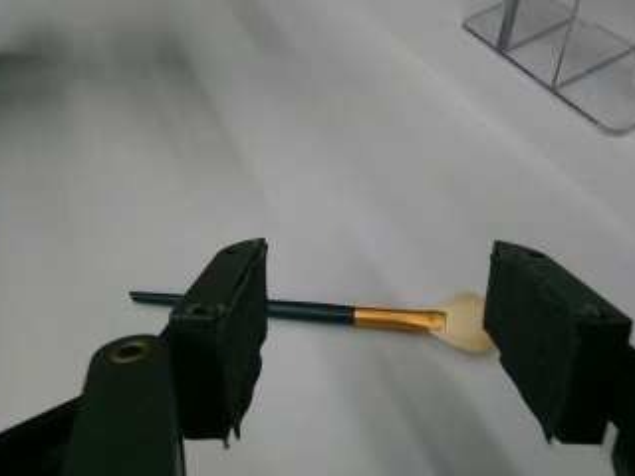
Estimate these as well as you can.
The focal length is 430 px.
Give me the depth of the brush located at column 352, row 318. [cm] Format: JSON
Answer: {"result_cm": 17.2}
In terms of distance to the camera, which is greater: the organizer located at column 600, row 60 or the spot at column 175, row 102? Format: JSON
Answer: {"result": "spot at column 175, row 102"}
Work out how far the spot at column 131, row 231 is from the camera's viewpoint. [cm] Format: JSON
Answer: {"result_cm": 23.2}
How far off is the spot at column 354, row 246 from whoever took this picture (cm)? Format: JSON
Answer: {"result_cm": 19.7}
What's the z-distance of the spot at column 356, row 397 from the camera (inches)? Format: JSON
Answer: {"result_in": 6.3}
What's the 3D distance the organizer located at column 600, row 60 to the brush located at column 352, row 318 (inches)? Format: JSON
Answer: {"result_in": 7.4}
